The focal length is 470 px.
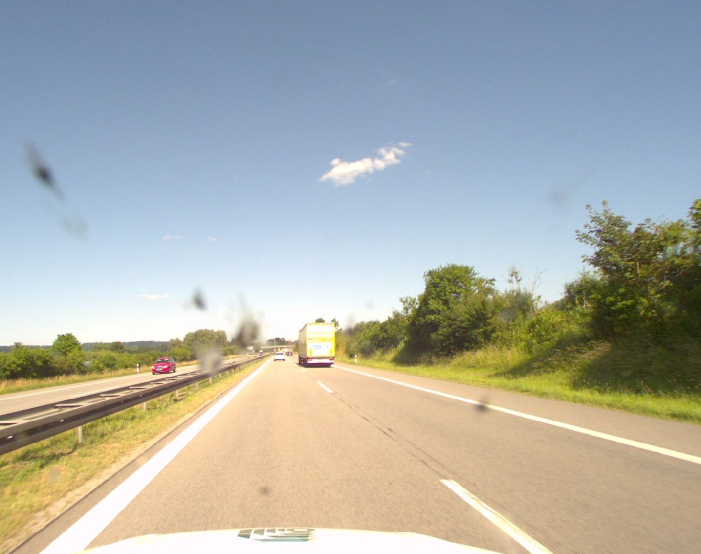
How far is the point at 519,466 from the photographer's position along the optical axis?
20.5 feet

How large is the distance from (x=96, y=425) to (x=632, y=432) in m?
10.0

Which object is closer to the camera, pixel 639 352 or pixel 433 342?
pixel 639 352

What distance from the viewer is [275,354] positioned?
72.7 m

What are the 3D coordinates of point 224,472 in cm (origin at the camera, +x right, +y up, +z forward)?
(-157, -238, 545)

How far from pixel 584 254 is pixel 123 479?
1801 cm

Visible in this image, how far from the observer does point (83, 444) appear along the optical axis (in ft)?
21.5

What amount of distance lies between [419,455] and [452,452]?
640 mm

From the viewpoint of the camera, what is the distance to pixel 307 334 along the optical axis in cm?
4083

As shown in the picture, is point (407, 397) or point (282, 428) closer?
point (282, 428)

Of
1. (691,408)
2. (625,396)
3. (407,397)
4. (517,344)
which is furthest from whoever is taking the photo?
(517,344)

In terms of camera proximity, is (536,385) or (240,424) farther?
(536,385)

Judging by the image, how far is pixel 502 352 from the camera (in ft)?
91.7

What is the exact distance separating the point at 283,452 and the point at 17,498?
355cm

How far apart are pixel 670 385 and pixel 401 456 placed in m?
12.2

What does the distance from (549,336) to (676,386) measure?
32.7 ft

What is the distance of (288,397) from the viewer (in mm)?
14733

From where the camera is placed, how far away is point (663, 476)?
19.3 ft

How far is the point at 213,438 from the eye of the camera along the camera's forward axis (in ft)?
25.3

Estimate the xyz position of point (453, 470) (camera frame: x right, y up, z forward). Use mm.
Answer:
(1240, -2378, 5911)

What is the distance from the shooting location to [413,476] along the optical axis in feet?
18.3

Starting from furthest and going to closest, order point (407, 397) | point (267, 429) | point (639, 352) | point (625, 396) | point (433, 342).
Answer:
1. point (433, 342)
2. point (639, 352)
3. point (407, 397)
4. point (625, 396)
5. point (267, 429)

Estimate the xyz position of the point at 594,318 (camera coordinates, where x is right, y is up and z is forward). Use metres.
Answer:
(9.46, -1.80, 20.86)
